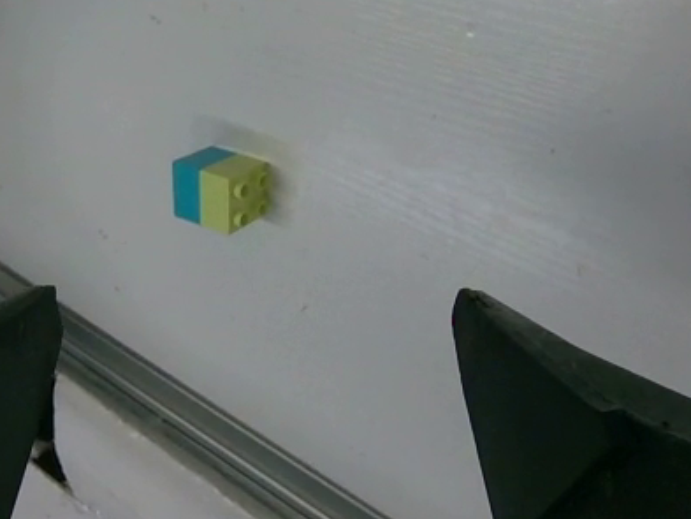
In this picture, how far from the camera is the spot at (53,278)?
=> approx. 51.1 cm
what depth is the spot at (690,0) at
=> approx. 23.7 cm
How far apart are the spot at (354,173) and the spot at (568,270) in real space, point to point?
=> approx. 10.6 cm
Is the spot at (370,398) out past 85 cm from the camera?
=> no
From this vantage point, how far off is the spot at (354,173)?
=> approx. 33.3 cm
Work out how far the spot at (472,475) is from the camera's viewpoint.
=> approx. 36.6 cm
